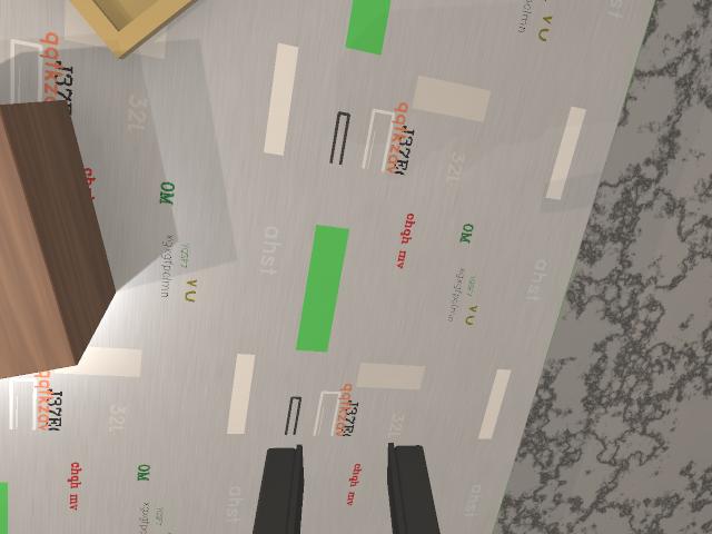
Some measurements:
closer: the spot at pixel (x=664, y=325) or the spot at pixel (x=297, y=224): spot at pixel (x=297, y=224)
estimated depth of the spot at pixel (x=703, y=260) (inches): 46.5
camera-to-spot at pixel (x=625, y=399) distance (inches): 49.5
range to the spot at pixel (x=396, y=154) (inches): 10.9
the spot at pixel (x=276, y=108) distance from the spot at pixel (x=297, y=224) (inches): 2.3
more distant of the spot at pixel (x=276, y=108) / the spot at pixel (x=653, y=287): spot at pixel (x=653, y=287)
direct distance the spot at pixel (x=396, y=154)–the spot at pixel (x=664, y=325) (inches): 46.0
